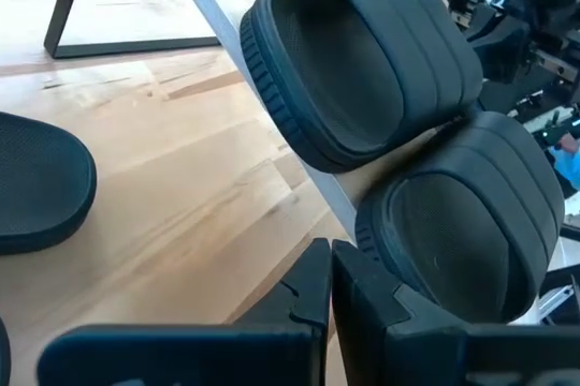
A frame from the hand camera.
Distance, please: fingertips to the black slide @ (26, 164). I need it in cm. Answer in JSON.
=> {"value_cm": 18.9}
